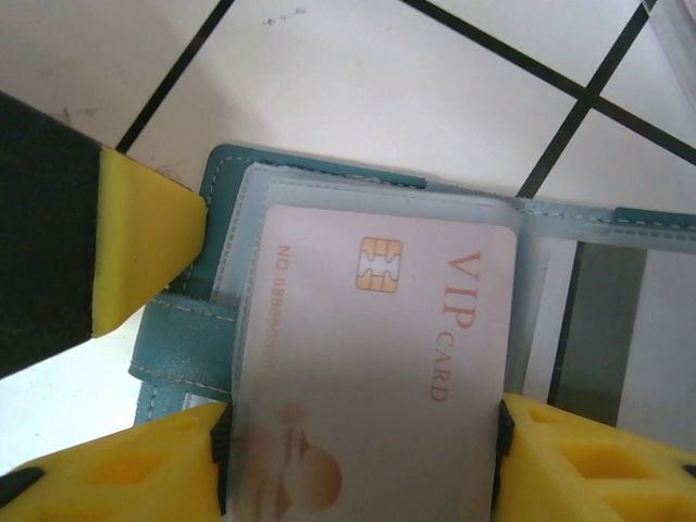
Would someone who claims the card holder at pixel x=201, y=358 lies left of the image centre be mistaken?
A) no
B) yes
A

For a grab at the centre of this view, which way would the grab be too far relative to the card holder at pixel x=201, y=358, left or right?
A) left
B) right
B

